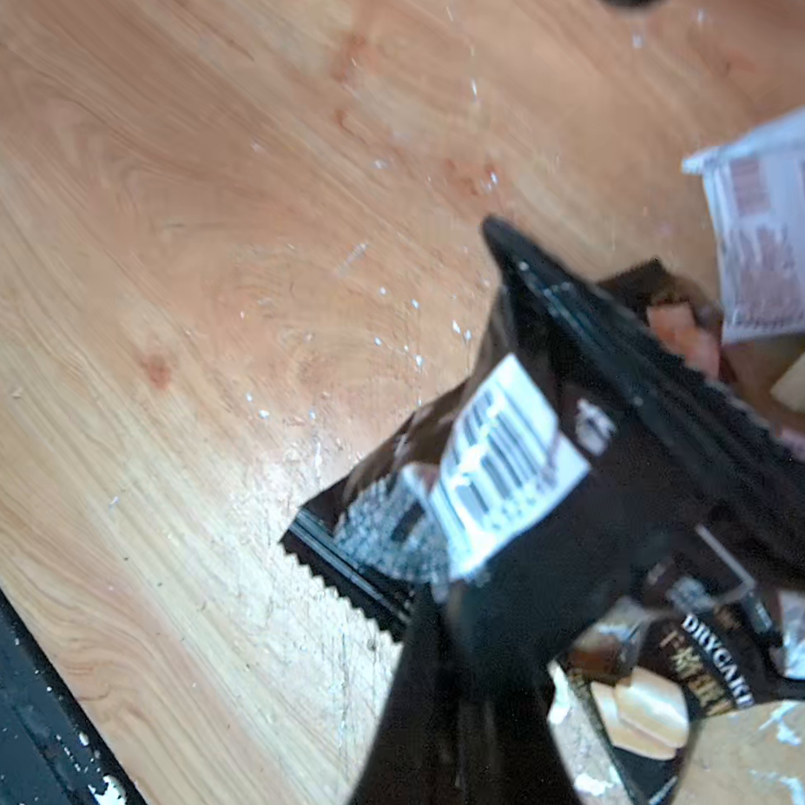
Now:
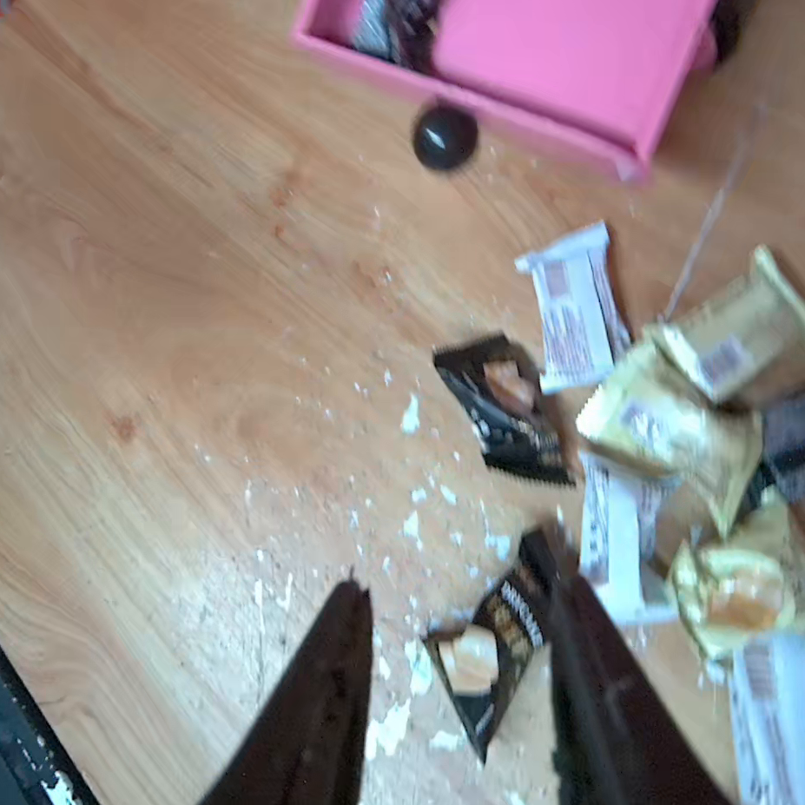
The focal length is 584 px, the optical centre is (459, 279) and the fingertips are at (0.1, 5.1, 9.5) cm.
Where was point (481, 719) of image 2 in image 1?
[658, 791]
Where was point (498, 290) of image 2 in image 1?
[652, 200]
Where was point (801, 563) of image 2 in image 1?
out of view
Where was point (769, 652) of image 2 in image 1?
out of view
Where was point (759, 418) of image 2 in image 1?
out of view
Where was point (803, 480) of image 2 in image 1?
out of view
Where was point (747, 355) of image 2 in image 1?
out of view
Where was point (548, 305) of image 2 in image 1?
[736, 222]
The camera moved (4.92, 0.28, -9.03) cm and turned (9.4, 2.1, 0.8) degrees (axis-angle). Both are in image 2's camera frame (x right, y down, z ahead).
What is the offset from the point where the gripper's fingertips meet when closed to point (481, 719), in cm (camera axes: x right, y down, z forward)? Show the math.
Match in image 1: (658, 791)
Lens distortion: small
Without the rotation = (658, 791) rotated by (-9.4, -2.1, -0.8) degrees = (677, 978)
Shift in y = 978 - 719 = 259 px
Pixels from centre = 978 - 279 = 699 px
Depth = (focal length · move down - pixels from centre · move ahead) / shift = (584 · 0.28 - 699 · (-9.03)) / 259 = (163.52 - (-6311.97)) / 259 = 6475.49 / 259 = 25.0 cm
Right of the camera ≈ 0.9 cm
Down from the camera ≈ 17.6 cm
Offset = (right, down, depth) - fingertips = (0.9, 17.6, 25.0) - (0.1, 5.1, 9.5) = (0.8, 12.5, 15.5) cm
Between the fingers? no
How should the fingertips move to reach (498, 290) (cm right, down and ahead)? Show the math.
Match in image 1: (652, 200)
Lens distortion: small
Without the rotation = (652, 200) rotated by (-9.4, -2.1, -0.8) degrees = (626, 294)
Shift in x = 626 - 498 = 128 px
Pixels from centre = 626 - 459 = 167 px
Depth = (focal length · move right - pixels from centre · move ahead) / shift = (584 · 4.92 - 167 · (-9.03)) / 128 = (2873.28 - (-1508.01)) / 128 = 4381.29 / 128 = 34.2 cm
Right of the camera = (x - centre x) · depth / focal length = (498 - 459) · 34.2 / 584 = 2.3 cm
Down from the camera = (y - centre y) · depth / focal length = (290 - 279) · 34.2 / 584 = 0.6 cm
Offset = (right, down, depth) - fingertips = (2.3, 0.6, 34.2) - (0.1, 5.1, 9.5) = (2.2, -4.5, 24.7) cm
Between the fingers? no
